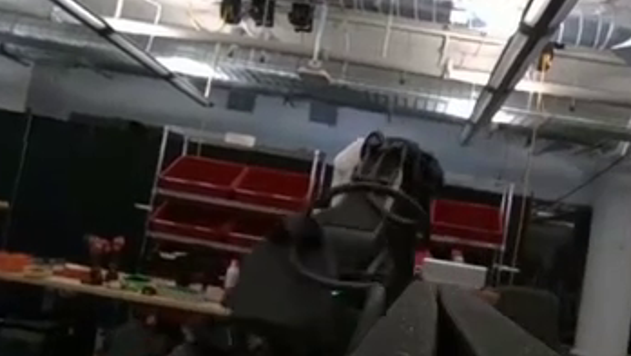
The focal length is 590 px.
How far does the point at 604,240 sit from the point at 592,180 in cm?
52.9

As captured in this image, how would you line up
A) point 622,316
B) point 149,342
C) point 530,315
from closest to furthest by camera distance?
point 149,342 < point 530,315 < point 622,316

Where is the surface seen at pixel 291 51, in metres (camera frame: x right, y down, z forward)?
(-0.178, -1.003, 4.828)

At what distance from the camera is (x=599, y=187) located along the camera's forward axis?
4.80m

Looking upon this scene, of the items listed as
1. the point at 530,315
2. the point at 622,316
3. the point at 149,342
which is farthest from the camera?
the point at 622,316

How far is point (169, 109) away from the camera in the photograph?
523.3 centimetres

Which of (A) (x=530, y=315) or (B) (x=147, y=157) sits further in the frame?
(B) (x=147, y=157)

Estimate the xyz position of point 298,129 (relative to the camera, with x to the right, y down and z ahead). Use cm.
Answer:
(-13.1, -40.8, 515.5)

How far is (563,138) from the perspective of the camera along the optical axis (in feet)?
16.16

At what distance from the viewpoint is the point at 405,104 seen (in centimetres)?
500.9

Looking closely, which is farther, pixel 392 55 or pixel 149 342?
pixel 392 55

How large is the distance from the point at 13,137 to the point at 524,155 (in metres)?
4.03

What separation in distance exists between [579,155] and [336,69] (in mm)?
2213

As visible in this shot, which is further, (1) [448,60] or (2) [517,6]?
(1) [448,60]

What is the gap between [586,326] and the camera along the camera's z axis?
4515mm

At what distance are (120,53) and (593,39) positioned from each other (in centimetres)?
371.4

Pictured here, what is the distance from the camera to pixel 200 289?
127.98 inches

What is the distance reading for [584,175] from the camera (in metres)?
4.83

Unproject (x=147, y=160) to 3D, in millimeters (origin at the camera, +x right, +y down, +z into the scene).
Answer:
(-1234, -121, 4591)

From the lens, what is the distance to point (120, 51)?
512.2cm

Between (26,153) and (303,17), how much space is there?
2279 mm

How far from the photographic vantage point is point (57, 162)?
4.58 meters

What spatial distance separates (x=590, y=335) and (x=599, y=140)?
166.9 cm
